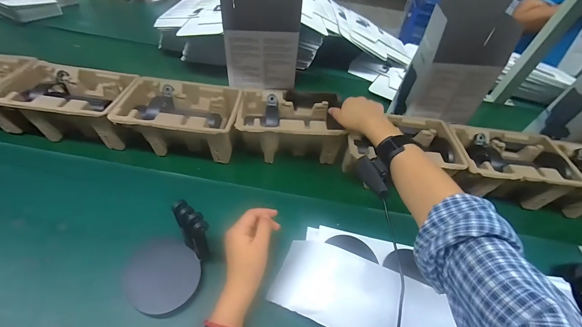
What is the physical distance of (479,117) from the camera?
919 millimetres

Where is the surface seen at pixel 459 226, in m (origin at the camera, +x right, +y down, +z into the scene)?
(0.173, 0.064, 0.268)

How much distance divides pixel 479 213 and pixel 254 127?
0.371m

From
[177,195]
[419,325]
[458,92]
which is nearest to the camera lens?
[419,325]

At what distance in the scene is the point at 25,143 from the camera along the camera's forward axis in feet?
1.798

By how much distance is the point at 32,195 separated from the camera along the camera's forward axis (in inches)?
18.43

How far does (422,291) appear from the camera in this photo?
1.300 ft

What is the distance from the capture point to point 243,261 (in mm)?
339

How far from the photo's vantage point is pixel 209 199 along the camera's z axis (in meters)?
0.487

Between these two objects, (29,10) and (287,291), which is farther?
(29,10)

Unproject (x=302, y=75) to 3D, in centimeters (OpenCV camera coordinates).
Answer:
(3.5, -27.7, 82.4)

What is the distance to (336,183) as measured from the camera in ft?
2.005

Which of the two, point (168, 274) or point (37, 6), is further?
point (37, 6)

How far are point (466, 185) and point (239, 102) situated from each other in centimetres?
50.7

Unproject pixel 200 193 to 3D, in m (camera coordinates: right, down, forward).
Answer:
(-0.172, 0.056, 0.495)

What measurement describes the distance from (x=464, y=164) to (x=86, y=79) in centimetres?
79.6

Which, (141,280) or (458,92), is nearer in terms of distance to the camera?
(141,280)

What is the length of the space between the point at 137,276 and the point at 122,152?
0.933ft

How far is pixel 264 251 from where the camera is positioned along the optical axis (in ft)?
1.164

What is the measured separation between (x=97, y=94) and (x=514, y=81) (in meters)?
1.161

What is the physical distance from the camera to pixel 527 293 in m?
0.217

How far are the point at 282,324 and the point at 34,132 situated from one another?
64.6 cm

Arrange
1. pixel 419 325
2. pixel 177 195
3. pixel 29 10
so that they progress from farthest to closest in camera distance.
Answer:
pixel 29 10, pixel 177 195, pixel 419 325
